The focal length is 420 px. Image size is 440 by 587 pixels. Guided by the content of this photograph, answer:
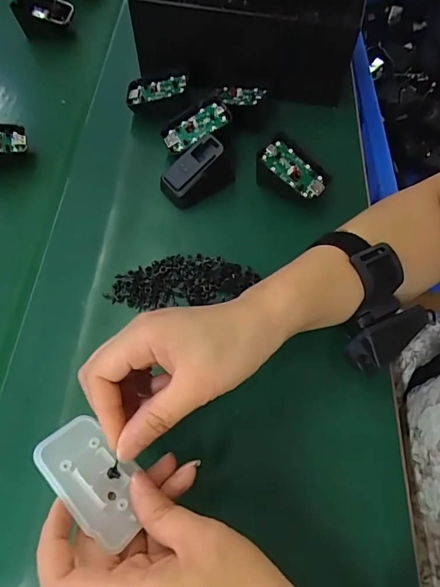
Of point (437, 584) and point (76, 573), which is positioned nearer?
point (76, 573)

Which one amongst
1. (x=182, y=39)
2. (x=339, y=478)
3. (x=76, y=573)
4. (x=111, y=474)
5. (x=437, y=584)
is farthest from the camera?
(x=182, y=39)

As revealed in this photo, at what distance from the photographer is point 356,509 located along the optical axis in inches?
11.38

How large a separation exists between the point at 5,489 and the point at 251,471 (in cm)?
17.0

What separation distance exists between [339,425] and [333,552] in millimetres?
82

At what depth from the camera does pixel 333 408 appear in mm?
308

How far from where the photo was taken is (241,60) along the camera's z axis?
57.8 centimetres

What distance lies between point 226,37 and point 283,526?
1.731 ft

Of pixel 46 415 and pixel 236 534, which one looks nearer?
pixel 236 534

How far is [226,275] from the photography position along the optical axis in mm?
363

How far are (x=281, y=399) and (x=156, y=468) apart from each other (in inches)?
4.22

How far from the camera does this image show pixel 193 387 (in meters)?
0.234

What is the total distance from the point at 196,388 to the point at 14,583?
0.174 m

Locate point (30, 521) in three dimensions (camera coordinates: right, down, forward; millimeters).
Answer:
(-125, 150, 277)

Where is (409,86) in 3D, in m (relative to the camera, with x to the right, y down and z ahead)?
(0.295, -0.321, 0.650)

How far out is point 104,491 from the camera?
0.756 ft

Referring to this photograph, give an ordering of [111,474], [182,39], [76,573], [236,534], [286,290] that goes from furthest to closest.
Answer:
[182,39]
[286,290]
[111,474]
[236,534]
[76,573]

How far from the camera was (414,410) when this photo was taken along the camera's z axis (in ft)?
1.306

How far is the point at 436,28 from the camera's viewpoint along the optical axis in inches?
26.47

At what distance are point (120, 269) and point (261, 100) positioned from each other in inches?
8.61

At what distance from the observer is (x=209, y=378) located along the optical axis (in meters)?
0.235

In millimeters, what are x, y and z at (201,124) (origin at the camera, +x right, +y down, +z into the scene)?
(-18, -166, 412)

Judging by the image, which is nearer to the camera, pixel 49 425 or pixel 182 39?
pixel 49 425
